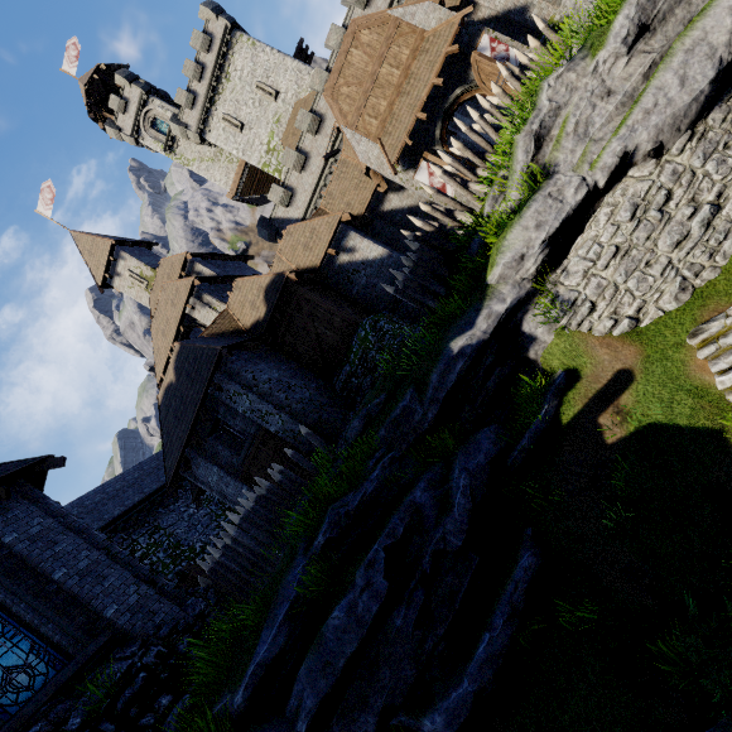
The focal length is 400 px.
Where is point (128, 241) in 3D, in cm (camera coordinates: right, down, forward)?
(-1792, -937, 3080)

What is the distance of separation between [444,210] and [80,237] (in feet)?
104

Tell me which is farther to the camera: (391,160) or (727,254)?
(391,160)

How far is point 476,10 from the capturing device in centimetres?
1830

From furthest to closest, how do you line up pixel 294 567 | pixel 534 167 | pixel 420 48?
pixel 420 48 > pixel 534 167 > pixel 294 567

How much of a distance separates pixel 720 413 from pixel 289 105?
137 ft

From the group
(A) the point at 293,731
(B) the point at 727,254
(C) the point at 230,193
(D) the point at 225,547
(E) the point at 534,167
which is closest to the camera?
(A) the point at 293,731

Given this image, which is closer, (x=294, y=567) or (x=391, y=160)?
(x=294, y=567)

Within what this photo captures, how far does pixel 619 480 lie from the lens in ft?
26.0

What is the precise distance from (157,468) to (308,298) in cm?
1994

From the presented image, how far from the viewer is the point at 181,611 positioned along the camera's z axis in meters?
9.75

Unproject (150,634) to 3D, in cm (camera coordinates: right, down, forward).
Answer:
(-480, 598, 905)

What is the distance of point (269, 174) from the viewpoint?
43.5 metres

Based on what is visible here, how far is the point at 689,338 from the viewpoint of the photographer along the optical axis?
26.5 feet

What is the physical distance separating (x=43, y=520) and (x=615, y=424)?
44.9ft

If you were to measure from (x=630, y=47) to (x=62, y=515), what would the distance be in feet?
57.6

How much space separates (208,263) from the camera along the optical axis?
1050 inches

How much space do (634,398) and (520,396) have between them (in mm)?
2453

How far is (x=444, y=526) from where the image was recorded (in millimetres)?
7599

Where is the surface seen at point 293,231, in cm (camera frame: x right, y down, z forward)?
(-378, -702, 2120)

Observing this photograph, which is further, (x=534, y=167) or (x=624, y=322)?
(x=534, y=167)

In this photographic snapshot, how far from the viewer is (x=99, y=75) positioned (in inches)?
1804

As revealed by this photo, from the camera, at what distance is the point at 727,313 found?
7616 mm
